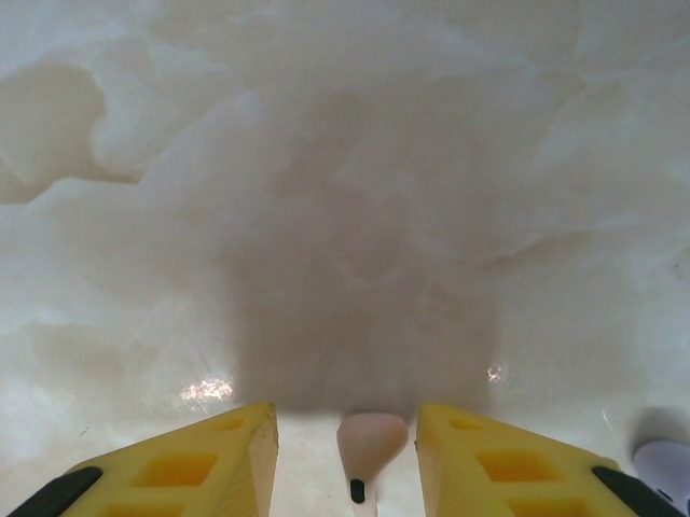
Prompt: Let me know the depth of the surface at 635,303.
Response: In camera coordinates, the surface at 635,303 has a depth of 9.2 centimetres.

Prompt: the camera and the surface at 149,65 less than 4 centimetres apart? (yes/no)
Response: no

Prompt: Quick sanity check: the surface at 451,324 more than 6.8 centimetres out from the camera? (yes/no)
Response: yes

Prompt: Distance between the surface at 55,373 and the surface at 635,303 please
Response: Between the surface at 55,373 and the surface at 635,303, the distance is 13.7 centimetres.

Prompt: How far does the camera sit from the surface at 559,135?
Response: Measured from the camera, the surface at 559,135 is 8.5 centimetres away.

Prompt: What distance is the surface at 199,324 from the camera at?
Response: The z-distance from the camera to the surface at 199,324 is 9.9 centimetres.

